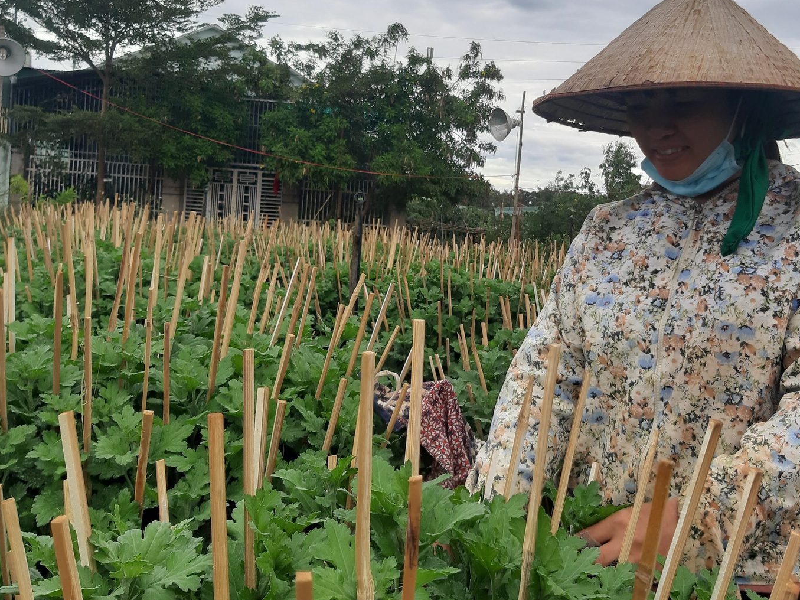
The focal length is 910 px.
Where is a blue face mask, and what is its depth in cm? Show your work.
Position in the image: (703, 171)
Opposite edges: (664, 186), (734, 155)
Apparent span = sqrt((734 - 664)^2 + (186 - 155)^2) = 77 px
Actual span ≈ 10.6 cm
Depth = focal length * actual span / apparent span = 910 * 10.6 / 77 = 125.3 cm
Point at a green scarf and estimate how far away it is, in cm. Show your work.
Position in the image: (747, 190)
Opposite edges: (735, 250), (757, 132)
Apparent span = sqrt((757 - 735)^2 + (250 - 132)^2) = 120 px
Actual span ≈ 16.0 cm
Depth = focal length * actual span / apparent span = 910 * 16.0 / 120 = 121.3 cm
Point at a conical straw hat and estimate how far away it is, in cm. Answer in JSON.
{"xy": [696, 61], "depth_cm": 120.9}
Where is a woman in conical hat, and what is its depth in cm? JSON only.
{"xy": [704, 292], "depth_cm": 121.5}
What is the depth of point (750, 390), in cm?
118.5
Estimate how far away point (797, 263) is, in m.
1.172
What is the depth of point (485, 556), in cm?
76.7
